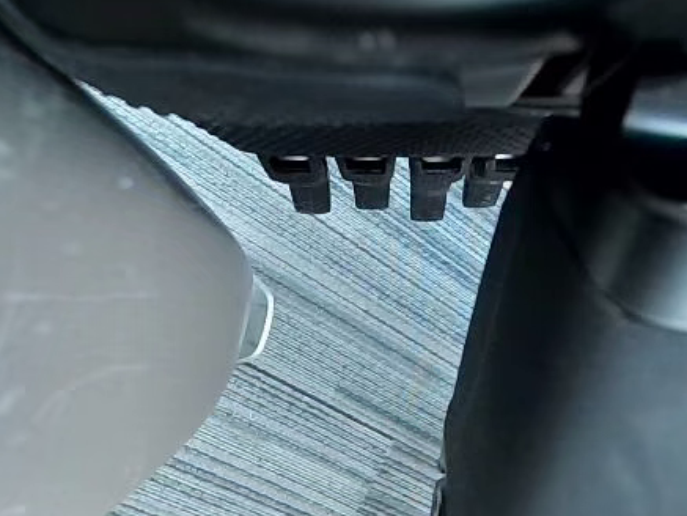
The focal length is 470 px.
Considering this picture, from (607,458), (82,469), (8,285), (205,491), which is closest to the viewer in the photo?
(607,458)

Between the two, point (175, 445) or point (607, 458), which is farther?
point (175, 445)

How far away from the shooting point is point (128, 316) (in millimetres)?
95

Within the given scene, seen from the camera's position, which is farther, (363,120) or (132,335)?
(132,335)

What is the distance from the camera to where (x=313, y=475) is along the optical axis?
0.54 m

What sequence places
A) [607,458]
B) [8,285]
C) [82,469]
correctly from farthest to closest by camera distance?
[82,469], [8,285], [607,458]

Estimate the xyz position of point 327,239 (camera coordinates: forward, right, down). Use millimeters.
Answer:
(555, -17, -21)

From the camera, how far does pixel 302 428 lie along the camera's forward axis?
537 mm

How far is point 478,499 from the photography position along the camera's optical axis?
0.189ft

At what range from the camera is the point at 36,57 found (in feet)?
0.23

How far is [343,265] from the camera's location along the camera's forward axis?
55.9 centimetres

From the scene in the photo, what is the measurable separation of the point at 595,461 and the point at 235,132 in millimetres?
77

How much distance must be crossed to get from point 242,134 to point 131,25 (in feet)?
0.13

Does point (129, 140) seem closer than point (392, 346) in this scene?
Yes

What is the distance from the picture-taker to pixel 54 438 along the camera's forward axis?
3.40 inches

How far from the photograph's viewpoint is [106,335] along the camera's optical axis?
91mm

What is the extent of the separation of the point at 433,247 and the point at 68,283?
53.5 cm

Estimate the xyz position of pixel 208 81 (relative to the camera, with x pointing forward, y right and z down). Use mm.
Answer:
(59, -16, -21)

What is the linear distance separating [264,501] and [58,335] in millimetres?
512

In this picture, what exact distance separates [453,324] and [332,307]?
0.539ft

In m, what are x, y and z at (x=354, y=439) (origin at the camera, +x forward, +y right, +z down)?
(0.553, 0.013, 0.218)

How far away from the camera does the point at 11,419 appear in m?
0.08

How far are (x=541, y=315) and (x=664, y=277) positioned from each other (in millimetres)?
12
